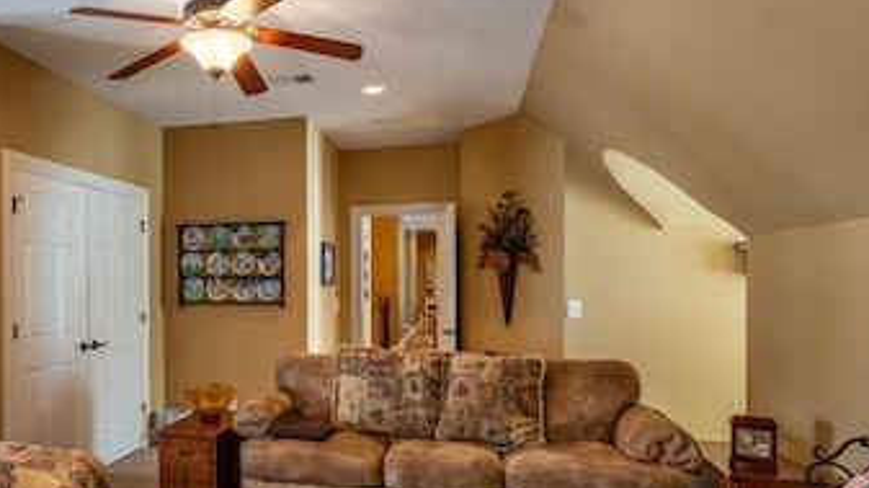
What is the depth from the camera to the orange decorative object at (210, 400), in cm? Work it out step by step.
Edge pixels: (184, 396), (235, 396)
Actual size parallel to the image plane ≈ 28.6 cm
Size in pixels = 235 − 184 = 51 px
Focal length ≈ 600 px
Distance = focal length × actual size ÷ size in pixels = 600 × 28.6 ÷ 51 = 336.5 cm
